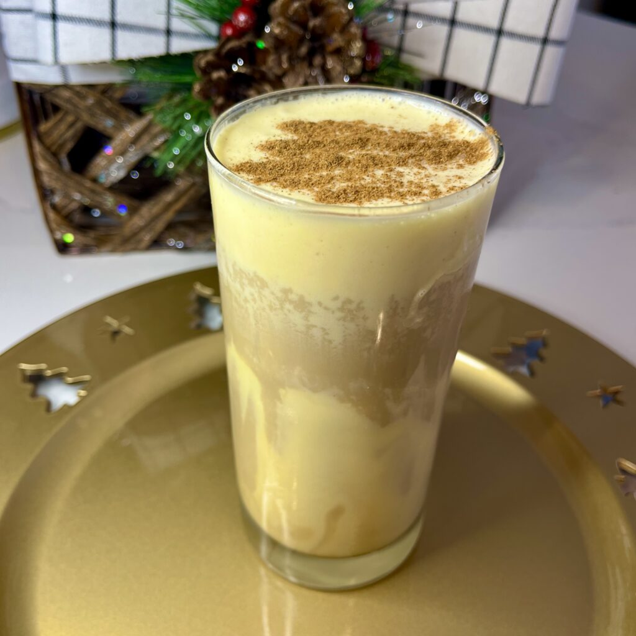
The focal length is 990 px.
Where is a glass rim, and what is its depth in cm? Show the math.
Pixel: (354, 208)
Edges: (207, 155), (502, 163)
Apparent span = sqrt((502 - 207)^2 + (163 - 155)^2) = 295 px
Actual span: about 7.2 cm
Distance = focal length * actual span / apparent span = 990 * 7.2 / 295 = 24.2 cm
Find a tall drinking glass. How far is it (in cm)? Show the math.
Pixel: (340, 353)
Edges: (324, 586), (354, 86)
Apparent span = sqrt((354 - 324)^2 + (586 - 86)^2) = 501 px
Actual span: about 13.4 cm
Distance = focal length * actual span / apparent span = 990 * 13.4 / 501 = 26.5 cm
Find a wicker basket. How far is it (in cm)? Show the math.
Pixel: (109, 174)
Edges: (18, 86), (210, 248)
Apparent span = sqrt((210 - 18)^2 + (248 - 86)^2) = 251 px
Actual span: about 10.0 cm
Distance = focal length * actual span / apparent span = 990 * 10.0 / 251 = 39.4 cm
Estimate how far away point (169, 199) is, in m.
0.40
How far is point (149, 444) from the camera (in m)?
0.34
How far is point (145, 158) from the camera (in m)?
0.39
